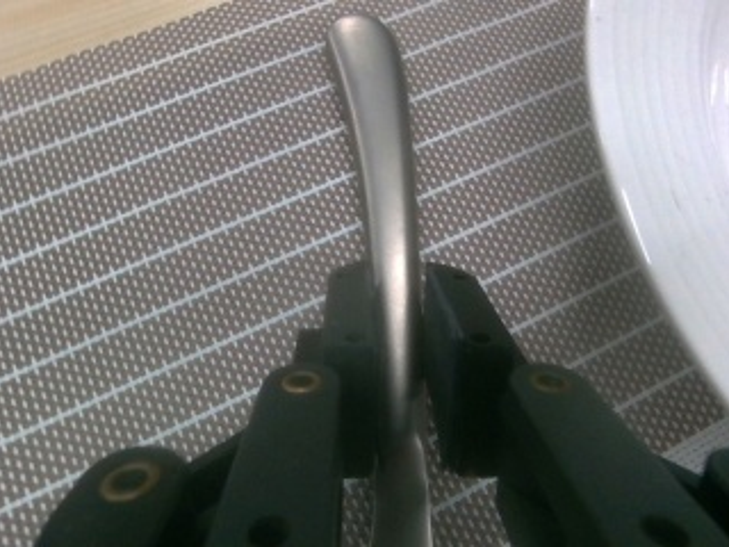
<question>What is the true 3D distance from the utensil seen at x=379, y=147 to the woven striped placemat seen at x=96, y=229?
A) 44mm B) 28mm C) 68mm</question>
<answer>C) 68mm</answer>
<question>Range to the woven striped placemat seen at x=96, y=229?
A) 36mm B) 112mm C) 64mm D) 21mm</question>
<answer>B) 112mm</answer>
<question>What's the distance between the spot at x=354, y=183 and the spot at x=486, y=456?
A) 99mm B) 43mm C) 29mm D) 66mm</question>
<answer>D) 66mm</answer>
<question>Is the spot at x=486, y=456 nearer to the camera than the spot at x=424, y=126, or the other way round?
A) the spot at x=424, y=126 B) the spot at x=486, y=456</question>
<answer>B) the spot at x=486, y=456</answer>
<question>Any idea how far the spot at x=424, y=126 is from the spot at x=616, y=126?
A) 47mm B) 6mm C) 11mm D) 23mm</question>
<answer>A) 47mm</answer>
